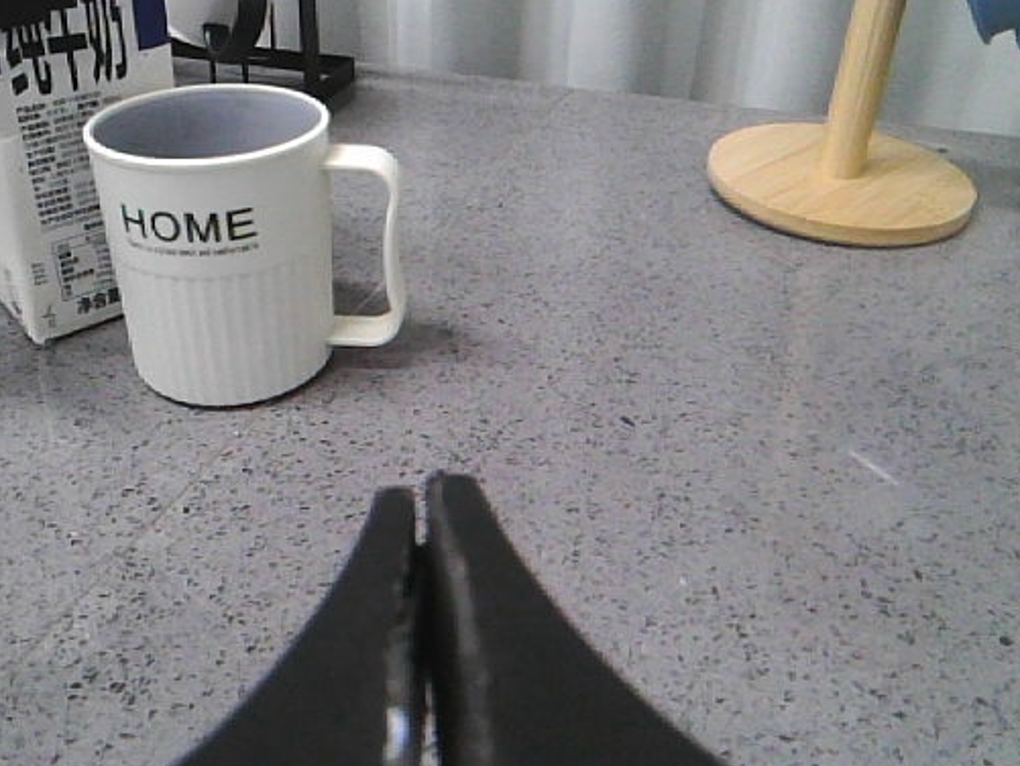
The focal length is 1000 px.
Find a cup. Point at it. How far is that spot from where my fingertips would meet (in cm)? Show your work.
Where the fingertips would meet: pixel (435, 557), depth ≈ 11.7 cm
Cup: pixel (222, 253), depth ≈ 32.8 cm
Ahead = object depth − fingertip depth = 32.8 − 11.7 = 21.1 cm
Right of the fingertips ≈ -6.4 cm
Down from the fingertips ≈ -4.1 cm
Total distance = √(ahead² + right² + down²) = √(21.1² + (-6.4)² + (-4.1)²) = 22.4 cm
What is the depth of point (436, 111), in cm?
64.4
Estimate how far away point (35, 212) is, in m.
0.37
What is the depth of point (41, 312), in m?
0.39
